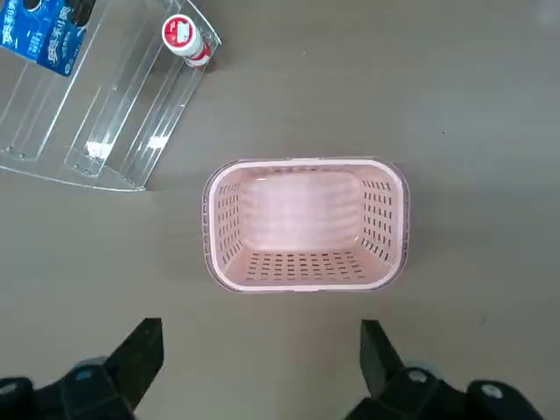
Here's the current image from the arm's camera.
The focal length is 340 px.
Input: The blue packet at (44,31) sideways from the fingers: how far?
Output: It comes to 26.4 cm to the left.
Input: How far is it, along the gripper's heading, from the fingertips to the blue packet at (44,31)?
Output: 25.0 cm in the pointing direction.
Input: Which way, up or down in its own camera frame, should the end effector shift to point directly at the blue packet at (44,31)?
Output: Up, in the image.
